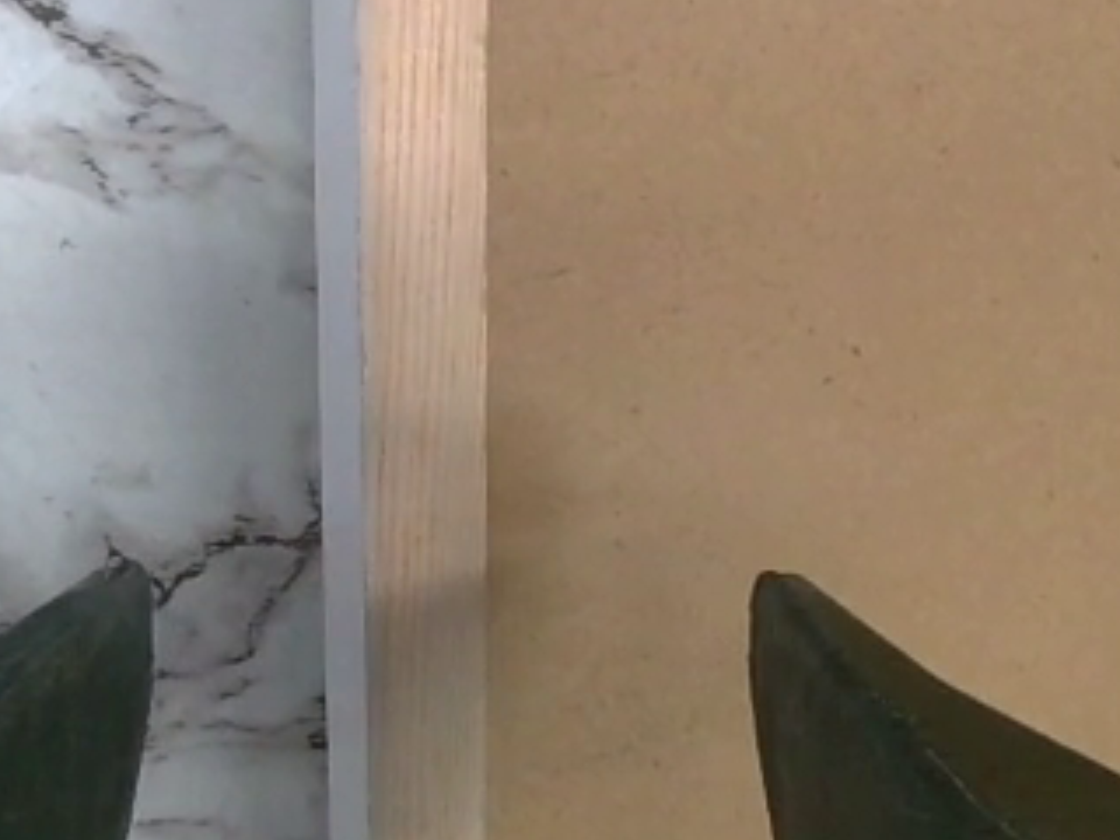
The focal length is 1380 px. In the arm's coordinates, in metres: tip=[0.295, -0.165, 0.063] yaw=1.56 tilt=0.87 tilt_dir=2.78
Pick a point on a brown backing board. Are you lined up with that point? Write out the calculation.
Brown backing board: pixel (1055, 1)
Where the gripper would land, going straight down: (415, 584)
Offset right in the picture ≈ 0.091 m
Offset up in the picture ≈ 0.074 m
Picture right, in the arm's axes = (cos(yaw), sin(yaw)) = (cos(1.56), sin(1.56)) = (0.011, 1.000)
Picture up, in the arm's axes = (-sin(yaw), cos(yaw)) = (-1.000, 0.011)
Move = offset right × picture right + offset up × picture up = 0.091 × (0.011, 1.000) + 0.074 × (-1.000, 0.011) = (-0.073, 0.092) m
Target = tip + move = (0.295, -0.165) + (-0.073, 0.092) = (0.222, -0.073) m
Distance to move = √((-0.073)² + 0.092²) = 0.117 m
Lined up (within 0.02 m)? 0.117 ≥ 0.02, so no
